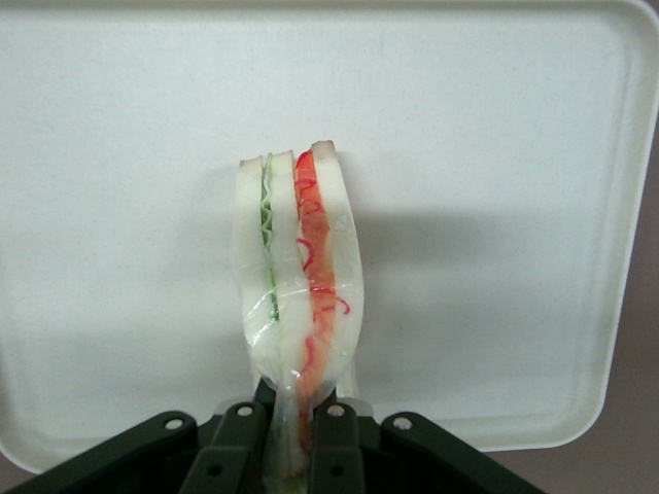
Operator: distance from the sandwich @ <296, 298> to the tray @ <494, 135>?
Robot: About 6.0 inches.
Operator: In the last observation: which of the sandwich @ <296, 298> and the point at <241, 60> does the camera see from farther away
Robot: The point at <241, 60>.
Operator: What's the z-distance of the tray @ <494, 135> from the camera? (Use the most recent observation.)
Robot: About 8.7 inches.
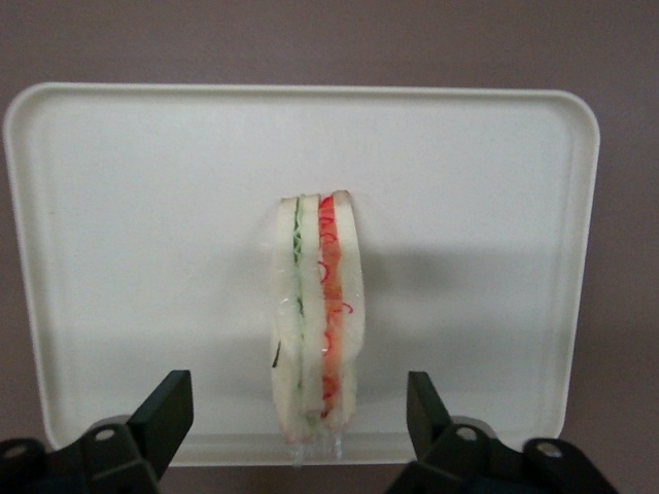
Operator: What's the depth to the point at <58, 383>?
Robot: About 11.2 inches.
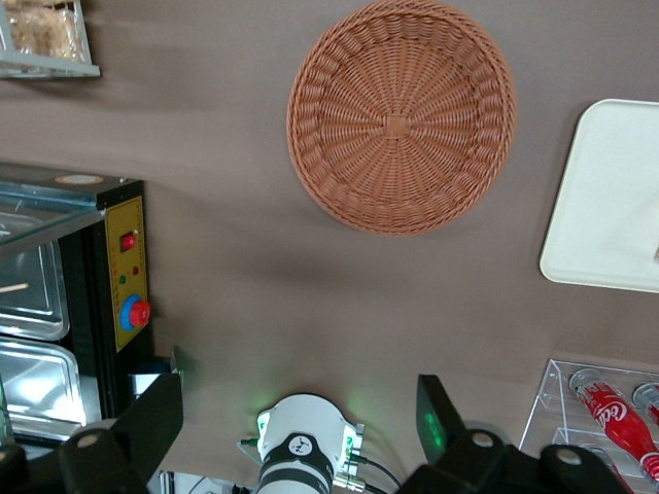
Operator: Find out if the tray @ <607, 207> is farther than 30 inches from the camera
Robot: No.
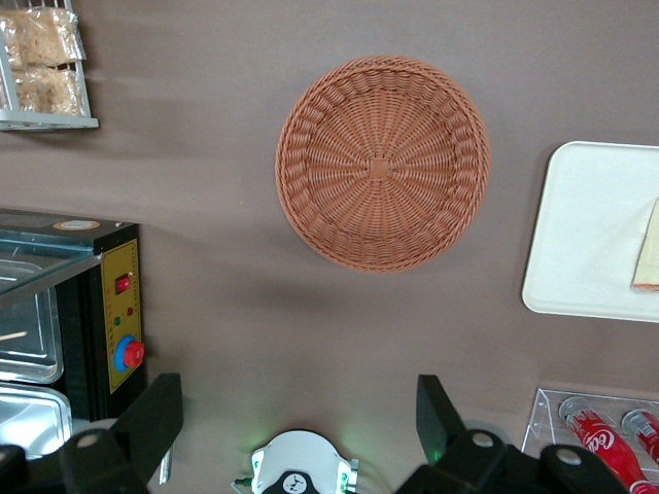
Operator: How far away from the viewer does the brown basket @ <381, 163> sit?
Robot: About 23.3 inches.
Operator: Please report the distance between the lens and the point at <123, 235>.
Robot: About 24.4 inches.
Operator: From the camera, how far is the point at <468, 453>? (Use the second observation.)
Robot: About 3.9 inches.
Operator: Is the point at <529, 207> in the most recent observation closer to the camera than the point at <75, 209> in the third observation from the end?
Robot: No.
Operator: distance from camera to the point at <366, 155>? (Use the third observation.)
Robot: About 22.7 inches.
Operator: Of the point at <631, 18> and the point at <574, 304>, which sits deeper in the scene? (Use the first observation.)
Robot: The point at <574, 304>.
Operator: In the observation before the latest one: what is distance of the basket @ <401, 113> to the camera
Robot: About 21.7 inches.
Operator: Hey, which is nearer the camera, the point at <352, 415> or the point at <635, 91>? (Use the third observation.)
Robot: The point at <635, 91>.
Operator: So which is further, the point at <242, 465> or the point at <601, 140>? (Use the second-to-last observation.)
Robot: The point at <242, 465>.
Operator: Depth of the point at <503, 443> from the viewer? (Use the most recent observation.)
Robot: About 4.1 inches.
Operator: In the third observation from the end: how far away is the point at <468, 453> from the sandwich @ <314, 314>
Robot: About 4.5 inches.
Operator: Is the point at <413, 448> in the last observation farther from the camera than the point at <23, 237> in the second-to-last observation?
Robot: Yes.
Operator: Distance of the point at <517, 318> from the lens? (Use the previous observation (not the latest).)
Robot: About 25.8 inches.
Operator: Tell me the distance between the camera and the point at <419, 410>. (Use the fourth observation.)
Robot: About 5.6 inches.
